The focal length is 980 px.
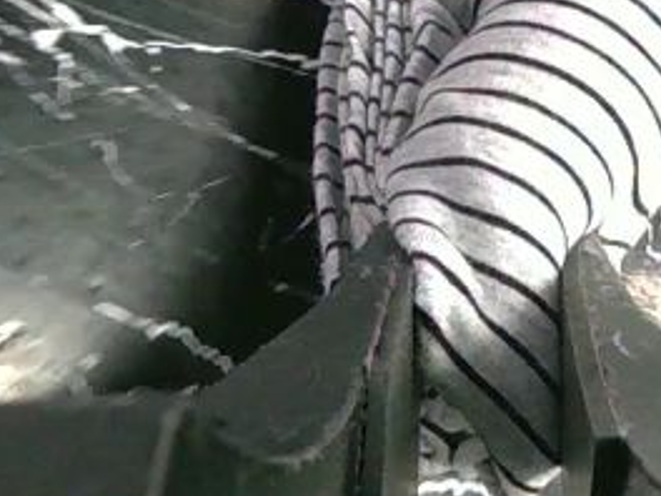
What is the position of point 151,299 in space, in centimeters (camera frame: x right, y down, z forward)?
(-2.9, 0.8, 17.4)

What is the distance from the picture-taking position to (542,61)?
0.13 metres

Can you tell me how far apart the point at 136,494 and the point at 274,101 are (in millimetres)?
153

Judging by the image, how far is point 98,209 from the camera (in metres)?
0.17

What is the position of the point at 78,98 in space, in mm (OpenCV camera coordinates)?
(-42, -26, 174)

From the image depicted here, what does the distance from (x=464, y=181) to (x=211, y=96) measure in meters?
0.07

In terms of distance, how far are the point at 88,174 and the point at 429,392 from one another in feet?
0.24

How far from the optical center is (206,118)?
184 millimetres

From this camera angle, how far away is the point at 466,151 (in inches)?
5.11

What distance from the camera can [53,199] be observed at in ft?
0.56

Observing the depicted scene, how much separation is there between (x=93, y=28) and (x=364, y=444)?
0.384 feet

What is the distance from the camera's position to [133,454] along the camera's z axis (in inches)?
1.65

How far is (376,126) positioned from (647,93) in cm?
4.5

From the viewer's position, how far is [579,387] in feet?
0.33

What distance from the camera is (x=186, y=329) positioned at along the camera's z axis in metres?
0.17

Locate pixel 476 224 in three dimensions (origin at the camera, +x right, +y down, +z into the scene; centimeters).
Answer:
(1.9, -0.3, 12.6)

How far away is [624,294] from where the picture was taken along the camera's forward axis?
0.11 metres

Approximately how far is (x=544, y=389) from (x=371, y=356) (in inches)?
1.44
